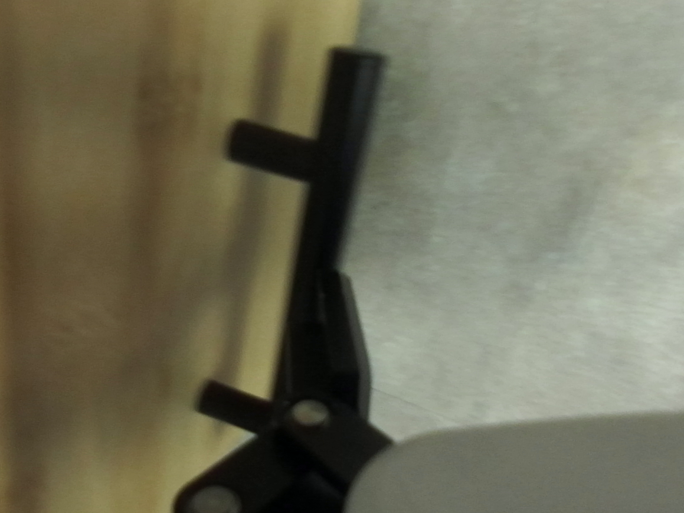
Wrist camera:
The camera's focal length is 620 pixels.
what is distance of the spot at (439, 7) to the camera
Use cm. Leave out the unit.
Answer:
20.9
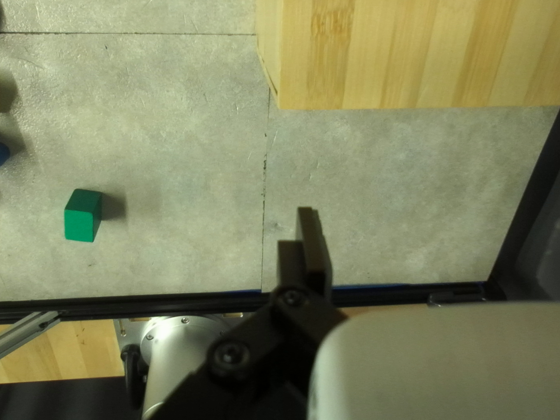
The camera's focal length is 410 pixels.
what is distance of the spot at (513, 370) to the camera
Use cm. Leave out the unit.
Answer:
6.9
